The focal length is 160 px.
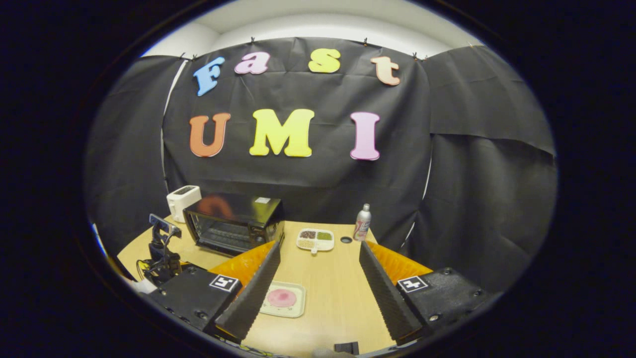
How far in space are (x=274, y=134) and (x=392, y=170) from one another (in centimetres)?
68.1

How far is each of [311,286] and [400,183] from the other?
742mm

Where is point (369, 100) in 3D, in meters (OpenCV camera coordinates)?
(0.284, -0.518, 0.738)

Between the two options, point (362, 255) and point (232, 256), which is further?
point (232, 256)

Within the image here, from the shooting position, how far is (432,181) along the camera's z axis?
731mm

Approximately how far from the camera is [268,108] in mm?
761

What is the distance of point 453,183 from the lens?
55.9 centimetres

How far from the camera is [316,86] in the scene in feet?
2.402

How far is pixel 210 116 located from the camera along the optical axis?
2.321 ft

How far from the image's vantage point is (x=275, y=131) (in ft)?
2.580

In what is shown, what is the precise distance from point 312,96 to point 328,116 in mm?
162

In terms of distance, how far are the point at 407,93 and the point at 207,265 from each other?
136.0cm

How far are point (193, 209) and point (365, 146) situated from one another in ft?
2.809

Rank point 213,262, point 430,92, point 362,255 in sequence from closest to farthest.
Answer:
point 362,255 < point 213,262 < point 430,92

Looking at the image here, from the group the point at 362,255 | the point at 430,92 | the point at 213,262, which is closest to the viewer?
the point at 362,255

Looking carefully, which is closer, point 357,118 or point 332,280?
point 332,280

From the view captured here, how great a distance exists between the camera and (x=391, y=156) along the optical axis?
2.609 feet

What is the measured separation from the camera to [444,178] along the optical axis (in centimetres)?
62.9

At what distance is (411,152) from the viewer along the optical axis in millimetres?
775

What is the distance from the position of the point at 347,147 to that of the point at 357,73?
53.3cm

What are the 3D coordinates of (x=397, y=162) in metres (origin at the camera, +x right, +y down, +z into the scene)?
(0.440, -0.125, 0.801)

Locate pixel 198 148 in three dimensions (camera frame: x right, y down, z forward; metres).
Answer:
(-0.753, -0.238, 0.748)

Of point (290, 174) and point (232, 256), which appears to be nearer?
point (232, 256)
